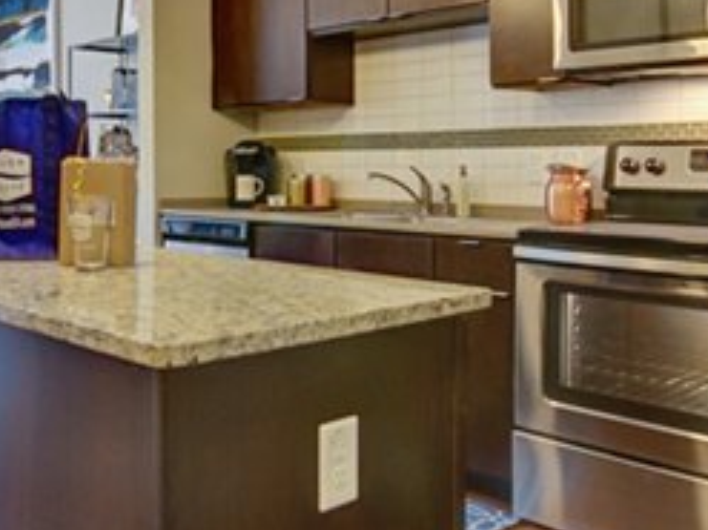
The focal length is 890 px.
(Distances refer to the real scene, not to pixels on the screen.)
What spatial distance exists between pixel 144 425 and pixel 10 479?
0.42 meters

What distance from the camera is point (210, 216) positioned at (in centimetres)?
383

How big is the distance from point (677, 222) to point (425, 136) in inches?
45.9

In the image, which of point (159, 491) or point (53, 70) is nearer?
point (159, 491)

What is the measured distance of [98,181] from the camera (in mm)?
1647

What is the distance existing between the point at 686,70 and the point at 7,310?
2.43 meters

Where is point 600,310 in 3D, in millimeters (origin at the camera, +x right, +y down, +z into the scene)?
(709, 123, 2777)

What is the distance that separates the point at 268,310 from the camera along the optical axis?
1.29 meters

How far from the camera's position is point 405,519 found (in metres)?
1.48

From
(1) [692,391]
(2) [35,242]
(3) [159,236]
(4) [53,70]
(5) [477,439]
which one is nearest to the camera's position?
(2) [35,242]

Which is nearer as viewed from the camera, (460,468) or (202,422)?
(202,422)

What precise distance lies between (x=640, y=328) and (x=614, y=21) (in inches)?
38.4

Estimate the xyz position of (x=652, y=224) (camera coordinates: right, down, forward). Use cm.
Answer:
(94, -14, 303)

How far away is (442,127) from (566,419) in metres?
1.41

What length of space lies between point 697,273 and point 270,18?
2.22m

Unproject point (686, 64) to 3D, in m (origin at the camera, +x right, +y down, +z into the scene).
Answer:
(1.00, -0.62, 2.84)

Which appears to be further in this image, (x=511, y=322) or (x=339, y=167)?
(x=339, y=167)

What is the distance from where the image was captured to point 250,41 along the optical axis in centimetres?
404

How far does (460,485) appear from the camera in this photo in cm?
158

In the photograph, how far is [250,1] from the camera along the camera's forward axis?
13.2ft

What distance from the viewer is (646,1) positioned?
2857mm

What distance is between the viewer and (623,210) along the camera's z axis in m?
3.19

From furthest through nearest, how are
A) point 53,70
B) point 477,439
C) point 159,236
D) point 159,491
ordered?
1. point 53,70
2. point 159,236
3. point 477,439
4. point 159,491
